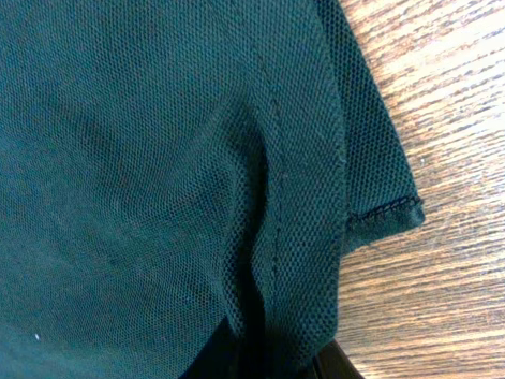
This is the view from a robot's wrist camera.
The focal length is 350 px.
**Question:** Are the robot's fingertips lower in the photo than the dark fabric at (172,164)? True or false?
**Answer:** True.

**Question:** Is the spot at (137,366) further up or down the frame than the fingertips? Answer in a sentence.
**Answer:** In the frame, the spot at (137,366) appears further down.

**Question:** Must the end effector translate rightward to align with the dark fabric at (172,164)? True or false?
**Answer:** false

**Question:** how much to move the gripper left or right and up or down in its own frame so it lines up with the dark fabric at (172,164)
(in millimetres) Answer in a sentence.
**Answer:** The alignment correction needed for the dark fabric at (172,164) in the tool frame is 27 mm left and 40 mm up.

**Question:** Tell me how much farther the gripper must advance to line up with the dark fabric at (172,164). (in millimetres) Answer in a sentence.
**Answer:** Projected onto the approach axis, the distance from the fingertips to the dark fabric at (172,164) comes to 12 mm.

